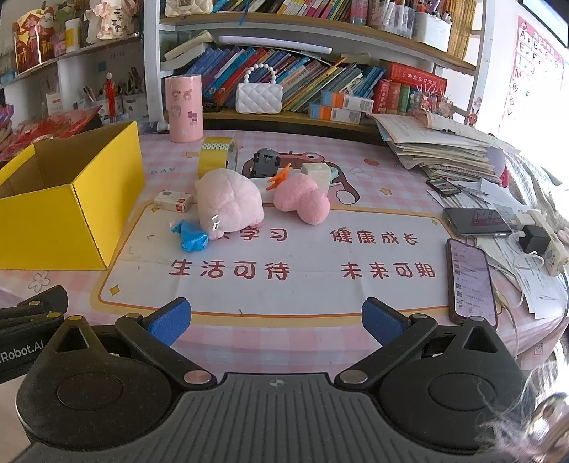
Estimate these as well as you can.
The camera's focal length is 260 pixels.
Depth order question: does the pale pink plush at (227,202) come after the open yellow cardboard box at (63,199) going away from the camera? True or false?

true

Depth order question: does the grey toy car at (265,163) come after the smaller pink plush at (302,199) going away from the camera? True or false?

true

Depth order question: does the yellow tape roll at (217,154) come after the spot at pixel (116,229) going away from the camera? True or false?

true

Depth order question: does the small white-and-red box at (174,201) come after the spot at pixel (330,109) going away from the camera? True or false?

false

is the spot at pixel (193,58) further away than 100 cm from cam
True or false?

false

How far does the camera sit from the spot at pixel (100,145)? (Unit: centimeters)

Depth: 38.5 cm.

